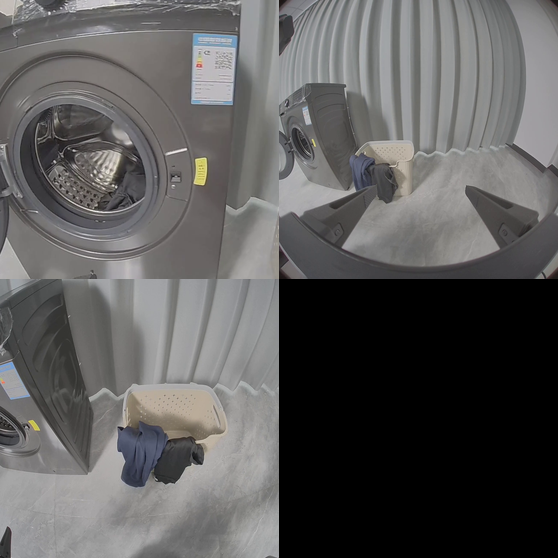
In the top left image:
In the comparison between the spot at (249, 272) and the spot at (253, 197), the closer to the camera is the spot at (249, 272).
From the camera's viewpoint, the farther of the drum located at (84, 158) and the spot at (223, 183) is the drum located at (84, 158).
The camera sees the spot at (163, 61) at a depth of 336 millimeters.
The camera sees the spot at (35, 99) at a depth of 420 millimeters.
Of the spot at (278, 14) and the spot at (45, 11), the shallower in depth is the spot at (45, 11).
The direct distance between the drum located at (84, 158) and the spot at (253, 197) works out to 825 millimeters.
